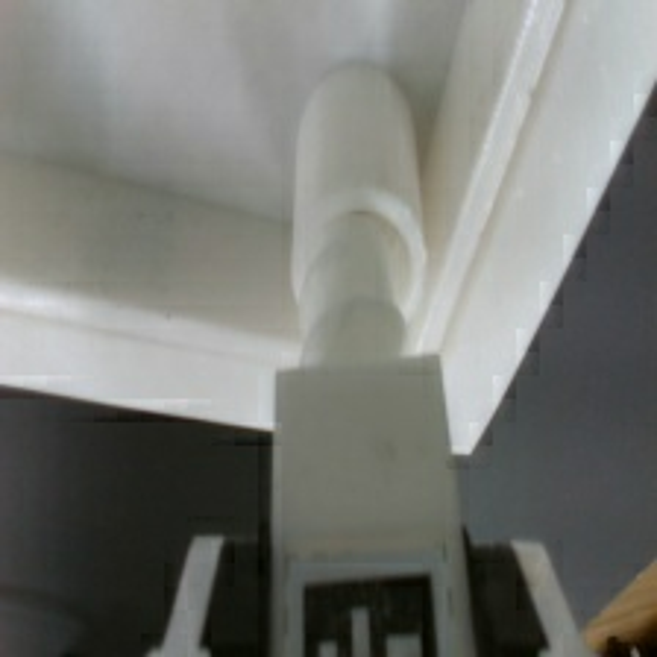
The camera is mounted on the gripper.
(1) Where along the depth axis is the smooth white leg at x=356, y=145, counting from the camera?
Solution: 10.8 centimeters from the camera.
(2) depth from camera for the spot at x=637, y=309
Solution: The camera is 16.5 centimeters from the spot at x=637, y=309.
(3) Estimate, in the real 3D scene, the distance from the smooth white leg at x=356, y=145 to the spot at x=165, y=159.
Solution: It's about 6.0 centimeters.
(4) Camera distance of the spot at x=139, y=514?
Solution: The camera is 23.7 centimeters from the spot at x=139, y=514.
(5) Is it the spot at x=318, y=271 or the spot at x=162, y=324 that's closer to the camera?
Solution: The spot at x=318, y=271 is nearer.
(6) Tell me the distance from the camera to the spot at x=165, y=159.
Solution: That's 13.4 centimeters.
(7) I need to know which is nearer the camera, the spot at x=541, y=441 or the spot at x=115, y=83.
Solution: That would be the spot at x=115, y=83.
